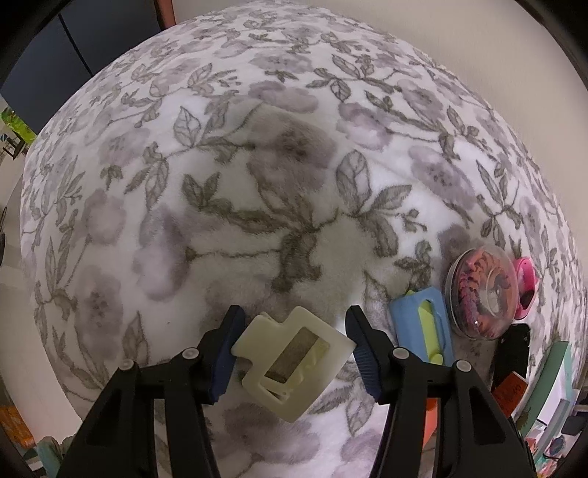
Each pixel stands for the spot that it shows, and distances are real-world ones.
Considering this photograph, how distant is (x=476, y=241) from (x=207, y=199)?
219mm

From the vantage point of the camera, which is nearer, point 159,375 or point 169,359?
point 159,375

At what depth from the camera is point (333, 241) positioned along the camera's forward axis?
0.465 feet

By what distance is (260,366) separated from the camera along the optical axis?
94 mm

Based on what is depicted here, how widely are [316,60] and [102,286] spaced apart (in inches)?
12.32

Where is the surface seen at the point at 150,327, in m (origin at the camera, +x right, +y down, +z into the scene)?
(-0.094, 0.049, 0.123)

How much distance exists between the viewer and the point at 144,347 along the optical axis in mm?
119

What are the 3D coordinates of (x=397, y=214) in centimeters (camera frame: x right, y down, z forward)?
(7.5, -2.8, 14.8)

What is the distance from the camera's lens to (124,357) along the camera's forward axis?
116mm

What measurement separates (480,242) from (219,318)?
0.215 meters

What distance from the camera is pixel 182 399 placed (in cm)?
5.4

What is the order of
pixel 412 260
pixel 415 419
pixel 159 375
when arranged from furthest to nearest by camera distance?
pixel 412 260, pixel 159 375, pixel 415 419

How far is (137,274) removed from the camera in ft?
0.427

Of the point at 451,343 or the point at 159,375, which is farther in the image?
the point at 451,343

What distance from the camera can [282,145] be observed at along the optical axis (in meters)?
0.156

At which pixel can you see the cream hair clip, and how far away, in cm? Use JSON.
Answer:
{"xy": [292, 359], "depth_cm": 10.5}

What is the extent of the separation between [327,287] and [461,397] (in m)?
0.098

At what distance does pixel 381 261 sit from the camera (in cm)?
14.0
